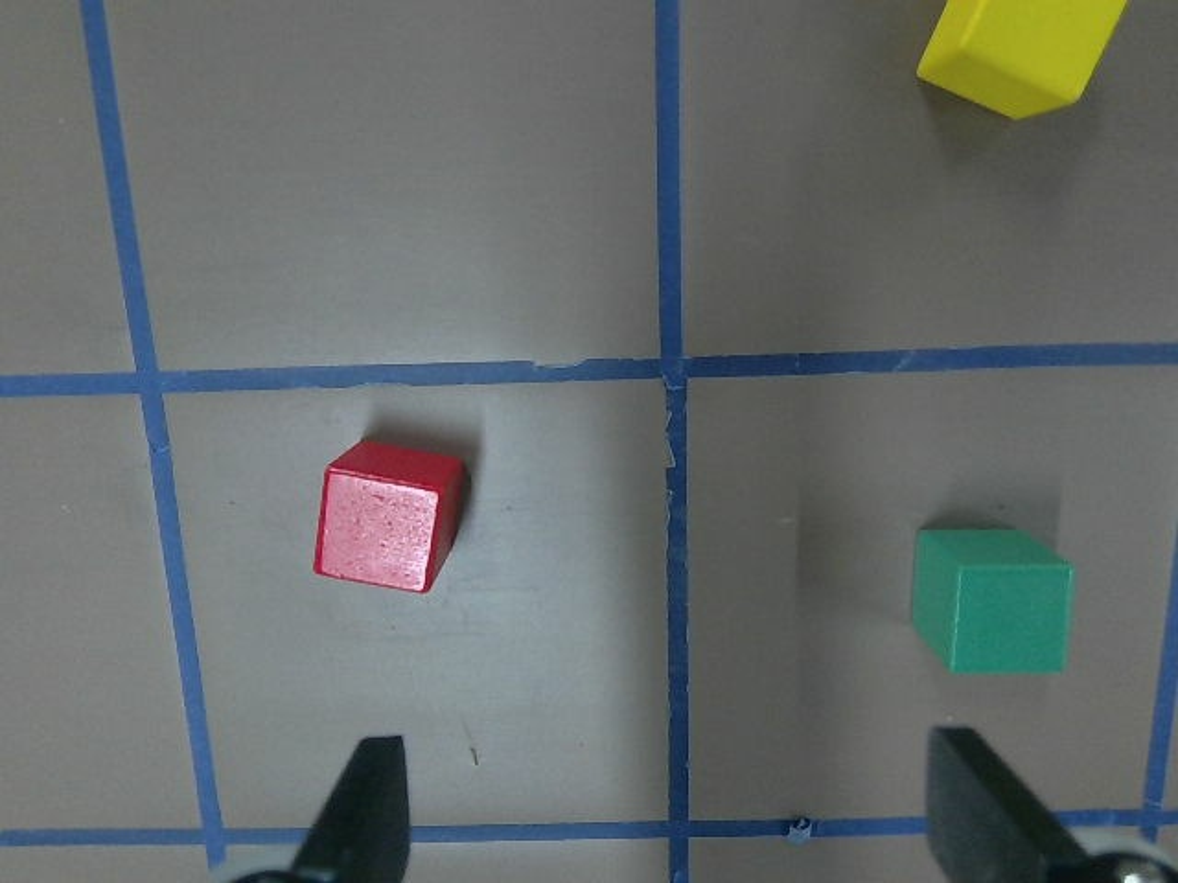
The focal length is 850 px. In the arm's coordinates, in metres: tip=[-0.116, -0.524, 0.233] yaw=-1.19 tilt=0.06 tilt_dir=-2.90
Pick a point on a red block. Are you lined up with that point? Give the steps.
Red block: pixel (391, 506)
Going straight down, the gripper lands at: (628, 477)
Offset right in the picture: about -0.099 m
Offset up in the picture: about 0.001 m
Picture right, in the arm's axes = (cos(yaw), sin(yaw)) = (cos(-1.19), sin(-1.19)) = (0.372, -0.928)
Picture up, in the arm's axes = (-sin(yaw), cos(yaw)) = (0.928, 0.372)
Move = offset right * picture right + offset up * picture up = -0.099 * (0.372, -0.928) + 0.001 * (0.928, 0.372) = (-0.036, 0.092) m
Goal = tip + move = (-0.116, -0.524) + (-0.036, 0.092) = (-0.152, -0.432) m
Length of the move = sqrt((-0.036)^2 + 0.092^2) = 0.099 m
Lined up (within 0.02 m)? 0.099 >= 0.02, so no
